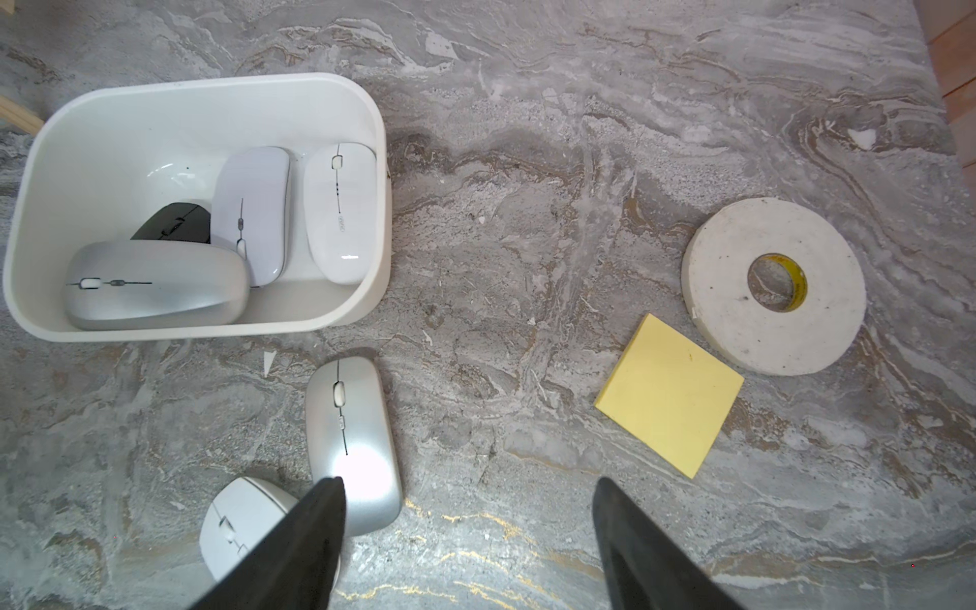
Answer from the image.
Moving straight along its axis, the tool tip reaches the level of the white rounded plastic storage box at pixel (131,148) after 22.7 cm.
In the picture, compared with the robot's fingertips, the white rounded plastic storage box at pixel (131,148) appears higher.
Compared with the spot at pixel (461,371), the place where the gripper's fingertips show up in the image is lower.
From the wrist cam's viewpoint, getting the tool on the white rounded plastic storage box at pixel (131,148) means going up.
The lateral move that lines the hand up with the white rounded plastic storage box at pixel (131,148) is 26.9 cm to the left.
